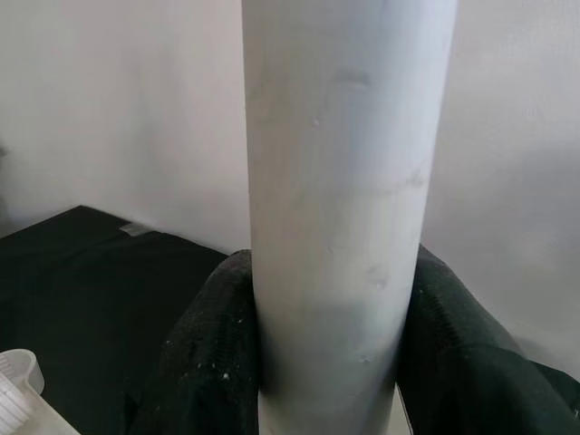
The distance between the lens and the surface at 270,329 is 68 mm.
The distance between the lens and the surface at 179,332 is 63 mm.
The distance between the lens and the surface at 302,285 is 60 mm.
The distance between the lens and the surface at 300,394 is 70 mm.
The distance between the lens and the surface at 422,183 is 61 mm.
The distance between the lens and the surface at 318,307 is 61 mm.
